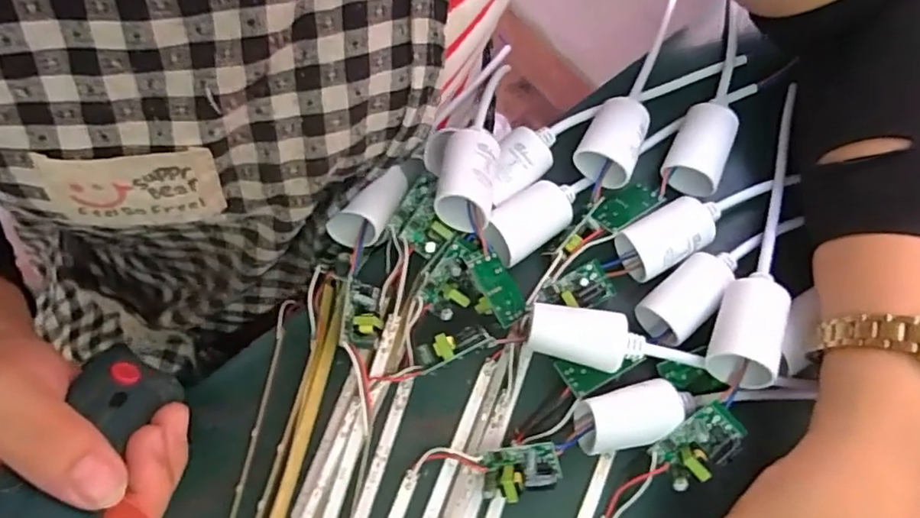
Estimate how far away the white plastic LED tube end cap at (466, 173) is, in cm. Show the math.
Endpoints: (476, 128), (458, 230)
Physical size: about 5.0 cm
Size in pixels = sqrt((476 - 458)^2 + (230 - 128)^2) = 104 px
Focal length: about 600 px
Distance from the camera = focal length * physical size / size in pixels = 600 * 5.0 / 104 = 28.8 cm
